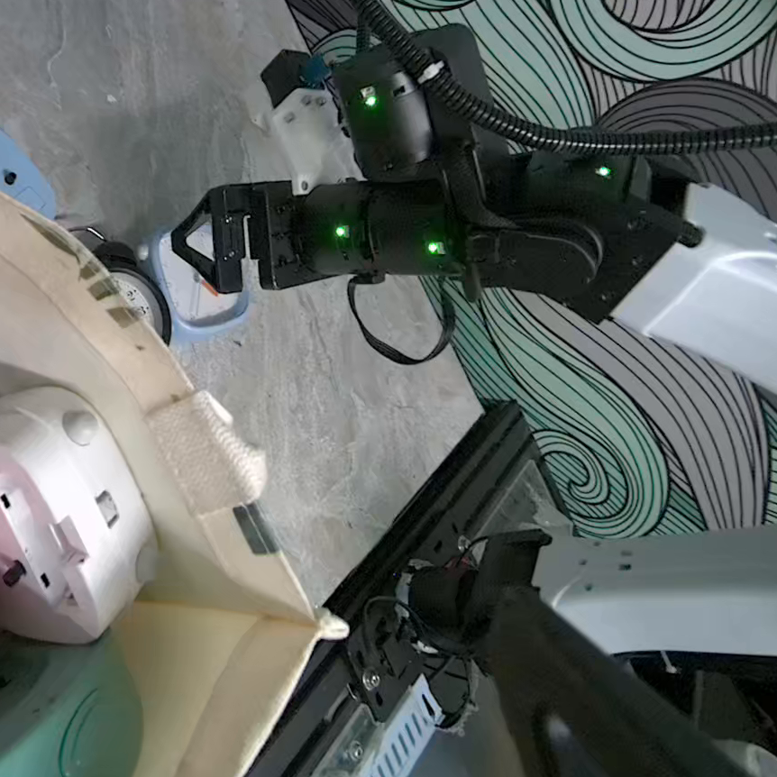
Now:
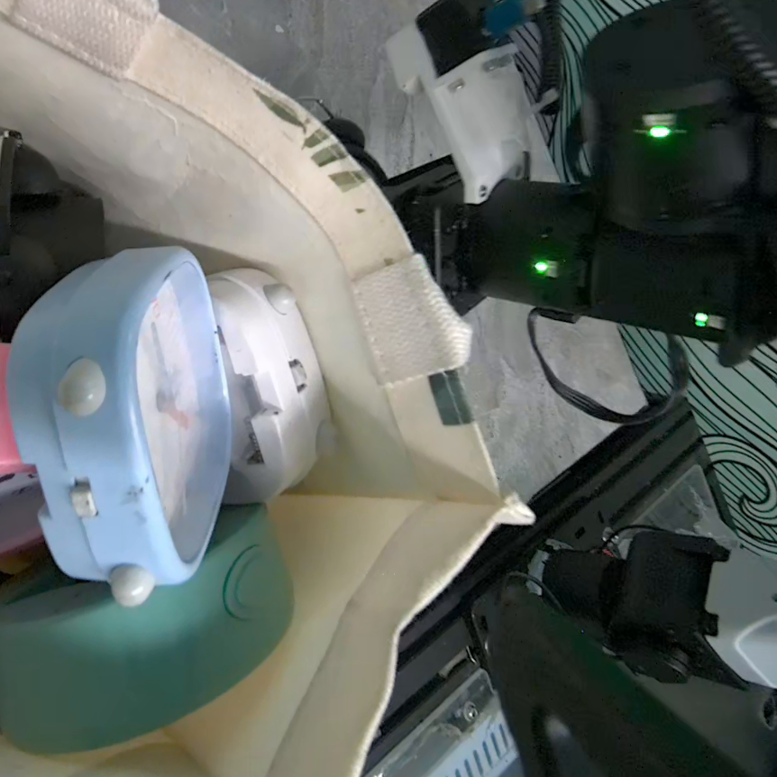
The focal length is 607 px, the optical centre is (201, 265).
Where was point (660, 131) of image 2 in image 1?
moved
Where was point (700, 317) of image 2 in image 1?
moved
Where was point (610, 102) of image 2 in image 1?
moved
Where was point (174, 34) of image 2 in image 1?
out of view
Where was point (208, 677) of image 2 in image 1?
out of view
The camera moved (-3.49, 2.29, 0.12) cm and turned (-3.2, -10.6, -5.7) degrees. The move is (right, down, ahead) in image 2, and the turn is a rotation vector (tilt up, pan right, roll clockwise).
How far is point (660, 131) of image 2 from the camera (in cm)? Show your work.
Match in image 1: it moved, so can't triangulate
Estimated depth ≈ 20.0 cm
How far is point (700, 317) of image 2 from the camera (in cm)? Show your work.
Match in image 1: it moved, so can't triangulate
Estimated depth ≈ 23.5 cm
